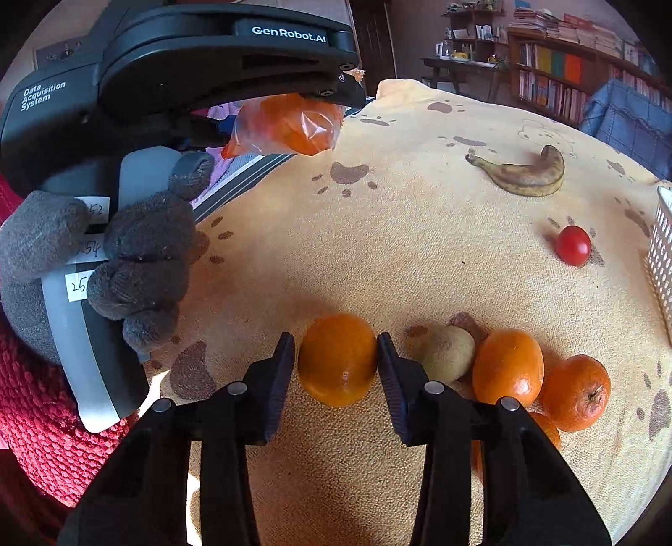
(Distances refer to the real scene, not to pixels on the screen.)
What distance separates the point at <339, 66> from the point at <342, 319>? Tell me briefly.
Estimated: 4.2in.
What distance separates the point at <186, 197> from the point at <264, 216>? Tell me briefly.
Estimated: 5.6in.
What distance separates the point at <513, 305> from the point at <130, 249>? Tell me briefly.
Estimated: 7.5in.
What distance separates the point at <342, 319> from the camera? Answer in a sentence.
The depth is 4.7in.
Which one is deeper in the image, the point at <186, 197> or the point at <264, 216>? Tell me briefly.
The point at <264, 216>, I'd say.
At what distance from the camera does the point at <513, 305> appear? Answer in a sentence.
The depth is 5.1in.
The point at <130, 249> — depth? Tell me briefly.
Approximately 2.7in.
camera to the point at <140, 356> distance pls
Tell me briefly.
About 3.1in from the camera.
